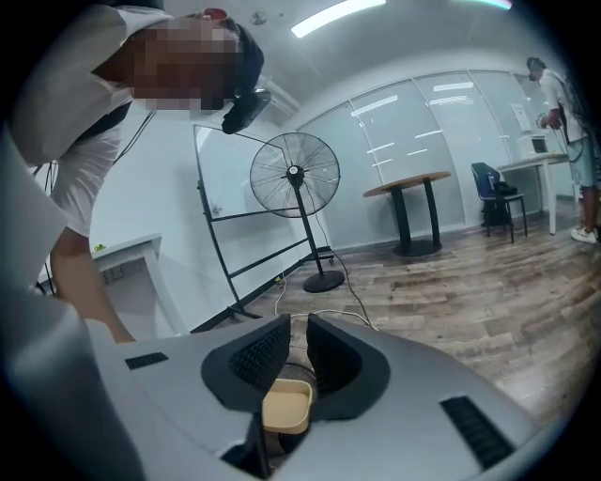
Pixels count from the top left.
(1) i need the depth for the standing fan at x=294, y=175
In mm, please. Answer in JSON.
Solution: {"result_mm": 1148}
(2) From the camera's point of view, is the surface at x=234, y=303 more than 2000 mm away? Answer in JSON.
Solution: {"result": false}
(3) Find the depth of the surface at x=311, y=225. In mm, please. Answer in JSON.
Solution: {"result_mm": 2664}
(4) Tell me the distance between the camera and the surface at x=192, y=240. In mm, please. Answer in JSON.
Solution: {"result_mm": 1056}
(5) How much farther off is the surface at x=262, y=214 than the surface at x=297, y=360 (mm)? Answer in JSON.
Solution: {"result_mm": 1183}
